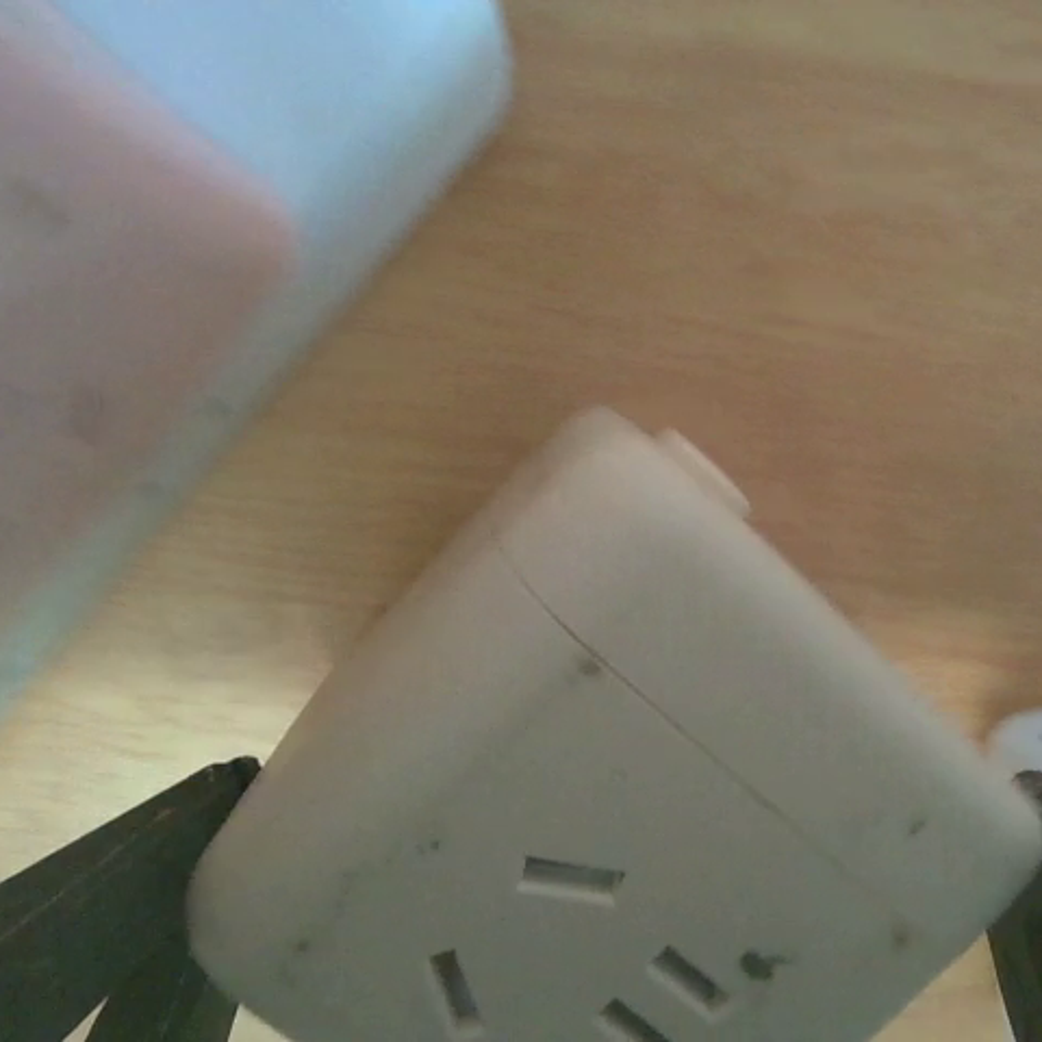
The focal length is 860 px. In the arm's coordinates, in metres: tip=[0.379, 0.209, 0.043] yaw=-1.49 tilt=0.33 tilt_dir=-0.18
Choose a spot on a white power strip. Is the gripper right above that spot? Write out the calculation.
White power strip: pixel (613, 791)
Spot straight below the gripper: (628, 817)
Error right in the picture: about -0.003 m
Error up in the picture: about 0.013 m
Picture right, in the arm's axes = (cos(yaw), sin(yaw)) = (cos(-1.49), sin(-1.49)) = (0.081, -0.997)
Picture up, in the arm's axes = (-sin(yaw), cos(yaw)) = (0.997, 0.081)
Move = error right * picture right + error up * picture up = -0.003 * (0.081, -0.997) + 0.013 * (0.997, 0.081) = (0.013, 0.004) m
Target = tip + move = (0.379, 0.209) + (0.013, 0.004) = (0.392, 0.213) m
Length of the move = sqrt(0.013^2 + 0.004^2) = 0.014 m
Lined up (within 0.02 m)? 0.014 < 0.02, so yes
